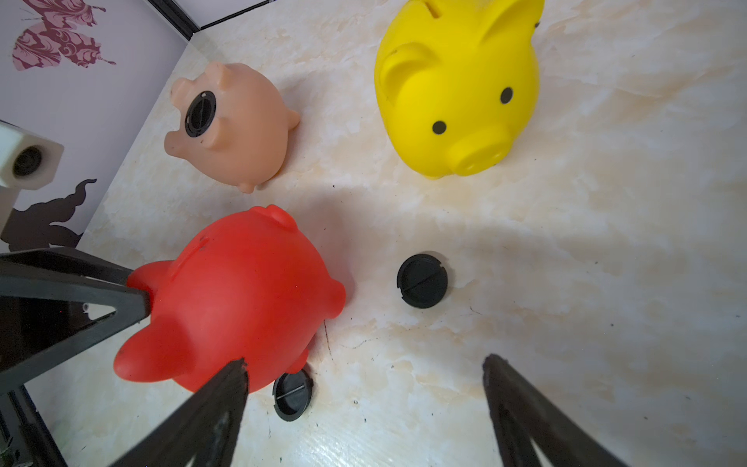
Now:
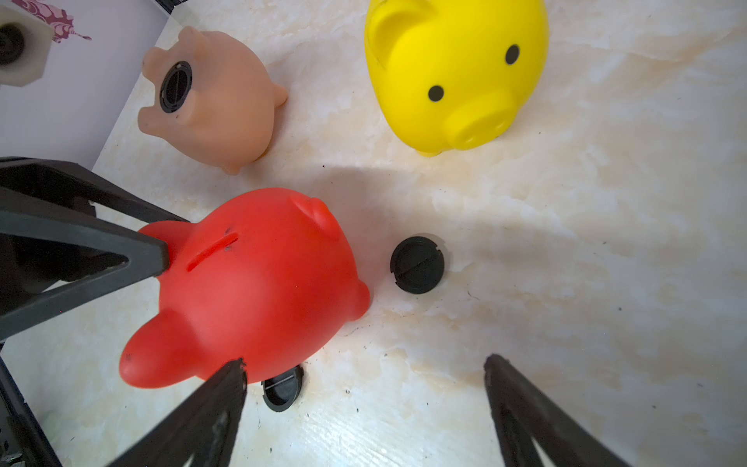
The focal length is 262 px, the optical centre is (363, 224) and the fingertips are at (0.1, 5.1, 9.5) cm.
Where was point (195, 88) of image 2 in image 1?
[219, 116]
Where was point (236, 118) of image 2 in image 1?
[254, 141]
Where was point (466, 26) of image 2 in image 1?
[465, 72]
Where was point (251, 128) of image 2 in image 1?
[266, 150]
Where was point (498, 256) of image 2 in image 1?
[498, 274]
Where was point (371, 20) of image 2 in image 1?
[382, 66]
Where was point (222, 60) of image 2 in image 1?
[243, 90]
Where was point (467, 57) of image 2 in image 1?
[466, 97]
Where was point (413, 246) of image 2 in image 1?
[418, 263]
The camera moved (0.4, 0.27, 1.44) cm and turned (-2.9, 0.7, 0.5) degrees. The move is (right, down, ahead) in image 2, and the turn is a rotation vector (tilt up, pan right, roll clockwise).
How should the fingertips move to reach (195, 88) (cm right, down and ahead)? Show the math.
In image 1: (219, 116)
Lens distortion: small, but non-square pixels can throw off triangulation
Depth by eye ≈ 21.5 cm
Right of the camera ≈ -13.8 cm
Down from the camera ≈ -10.5 cm
From the fingertips = (right, down, depth) - fingertips = (-13.8, -10.5, 21.5) - (0.1, 5.1, 9.5) = (-13.9, -15.6, 12.0) cm
Is that point where the fingertips would close? no
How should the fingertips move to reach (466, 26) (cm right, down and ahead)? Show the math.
In image 1: (465, 72)
Lens distortion: small
With the camera's turn undone = (465, 72) rotated by (2.9, -0.7, -0.5) degrees = (463, 54)
Disparity in y = 54 - 26 = 28 px
Pixels from centre = 54 - 224 = -170 px
Depth = (focal length * move down - pixels from centre * move ahead) / disparity = (262 * 0.27 - (-170) * 1.44) / 28 = (70.74 - (-244.8)) / 28 = 315.54 / 28 = 11.3 cm
Right of the camera ≈ 4.5 cm
Down from the camera ≈ -8.0 cm
From the fingertips = (right, down, depth) - fingertips = (4.5, -8.0, 11.3) - (0.1, 5.1, 9.5) = (4.4, -13.1, 1.8) cm
Is that point where the fingertips would close? no
